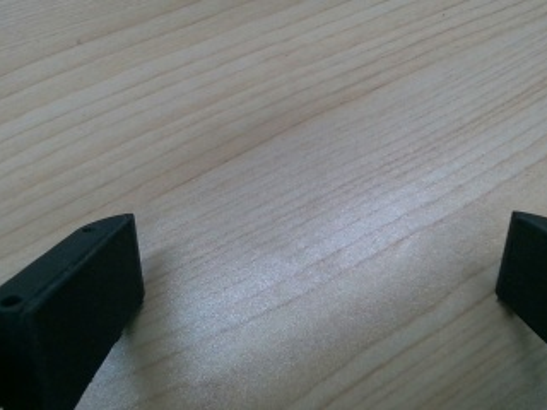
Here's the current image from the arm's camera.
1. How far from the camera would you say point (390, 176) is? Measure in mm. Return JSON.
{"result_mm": 119}
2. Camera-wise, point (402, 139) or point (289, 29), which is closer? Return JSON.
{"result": "point (402, 139)"}
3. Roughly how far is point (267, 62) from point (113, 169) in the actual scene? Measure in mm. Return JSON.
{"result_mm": 68}
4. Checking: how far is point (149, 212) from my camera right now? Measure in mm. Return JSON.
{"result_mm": 115}
